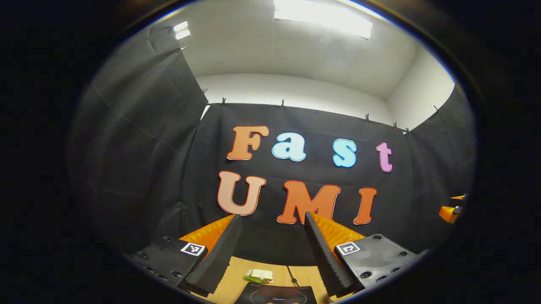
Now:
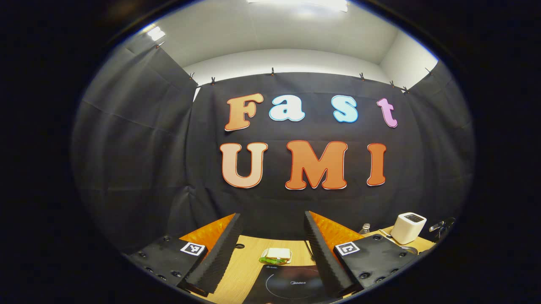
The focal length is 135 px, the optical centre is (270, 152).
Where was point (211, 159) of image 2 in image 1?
[209, 182]
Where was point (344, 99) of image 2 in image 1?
[345, 143]
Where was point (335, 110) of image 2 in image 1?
[335, 154]
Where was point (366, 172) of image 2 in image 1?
[354, 213]
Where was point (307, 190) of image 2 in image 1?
[296, 225]
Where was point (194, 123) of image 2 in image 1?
[197, 143]
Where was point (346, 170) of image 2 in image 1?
[335, 211]
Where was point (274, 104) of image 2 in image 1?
[278, 140]
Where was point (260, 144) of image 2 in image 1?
[258, 178]
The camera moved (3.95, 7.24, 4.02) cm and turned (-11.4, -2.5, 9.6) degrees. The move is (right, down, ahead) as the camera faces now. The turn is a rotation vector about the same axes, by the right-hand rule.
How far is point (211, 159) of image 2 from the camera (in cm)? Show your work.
Match in image 1: (209, 182)
Lens distortion: too large to triangulate
Estimated depth ~ 83.8 cm
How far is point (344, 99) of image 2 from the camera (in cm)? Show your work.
Match in image 1: (345, 143)
Lens distortion: too large to triangulate
Estimated depth ~ 72.8 cm
